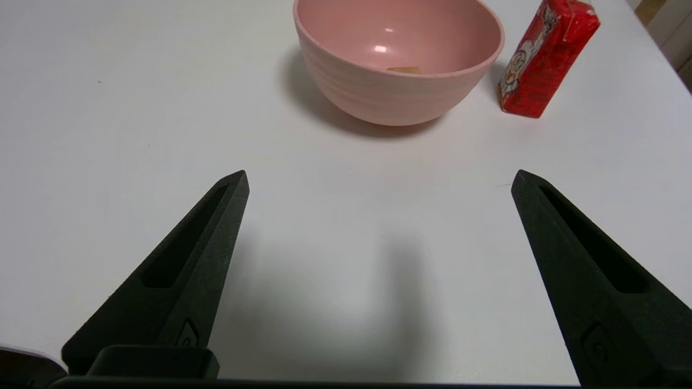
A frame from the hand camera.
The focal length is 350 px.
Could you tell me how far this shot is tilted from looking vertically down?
37 degrees
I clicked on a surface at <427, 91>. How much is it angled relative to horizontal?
79 degrees
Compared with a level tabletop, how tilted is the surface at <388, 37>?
51 degrees
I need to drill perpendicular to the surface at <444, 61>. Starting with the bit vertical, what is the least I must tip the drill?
61 degrees
